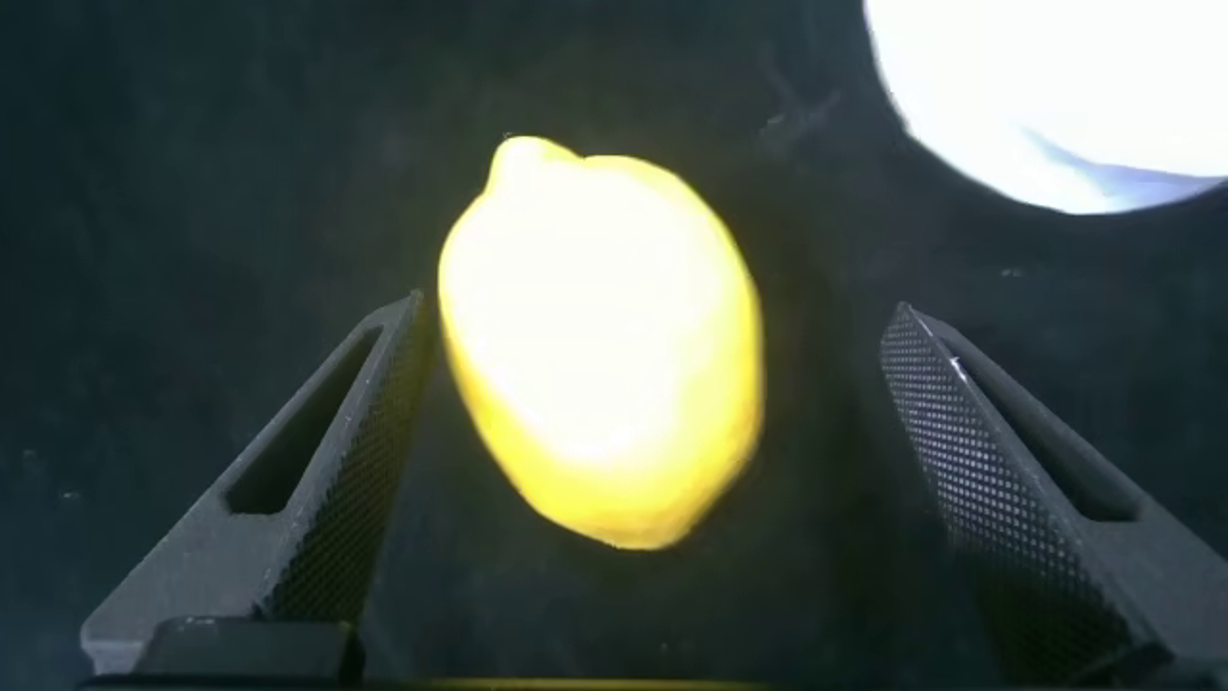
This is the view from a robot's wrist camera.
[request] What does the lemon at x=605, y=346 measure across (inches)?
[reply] Maybe 2.2 inches.
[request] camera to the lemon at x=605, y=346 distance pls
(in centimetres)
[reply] Somewhere near 10.4 centimetres.
